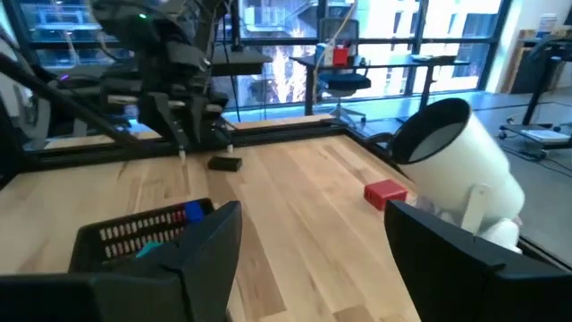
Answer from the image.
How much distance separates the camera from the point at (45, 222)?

The camera sees the point at (45, 222) at a depth of 42.3 centimetres.

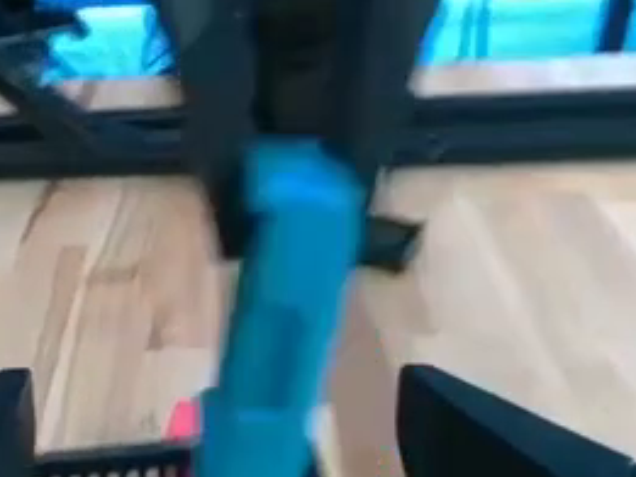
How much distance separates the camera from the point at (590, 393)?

The camera sees the point at (590, 393) at a depth of 37.6 centimetres.

